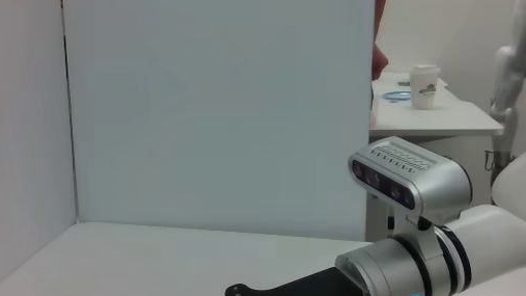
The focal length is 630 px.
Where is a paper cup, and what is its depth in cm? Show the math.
Location: (422, 85)
Endpoints: (424, 65), (424, 109)
Size in pixels = 109 - 65 = 44 px
Actual size ≈ 12.7 cm
Depth = focal length * actual size / size in pixels = 630 * 12.7 / 44 = 181.8 cm
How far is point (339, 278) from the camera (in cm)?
45.7
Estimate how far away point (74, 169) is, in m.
0.894
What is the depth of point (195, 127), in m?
0.830
